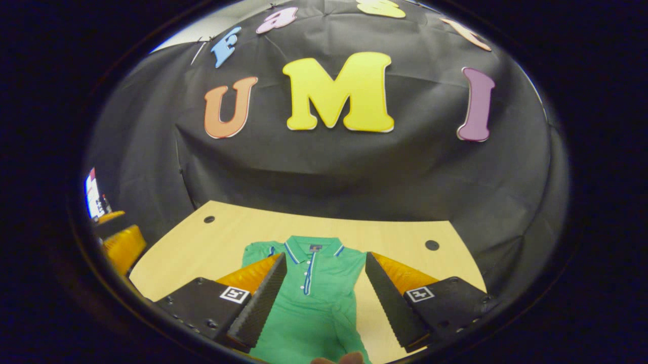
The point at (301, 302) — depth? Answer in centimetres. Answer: 27.5 cm
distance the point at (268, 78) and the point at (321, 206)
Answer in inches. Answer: 23.1 in
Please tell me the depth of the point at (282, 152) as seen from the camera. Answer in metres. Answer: 0.552 m
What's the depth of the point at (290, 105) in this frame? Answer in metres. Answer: 0.454 m
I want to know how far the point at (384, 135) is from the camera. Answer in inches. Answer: 16.5 in
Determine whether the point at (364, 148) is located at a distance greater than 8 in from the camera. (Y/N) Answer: Y
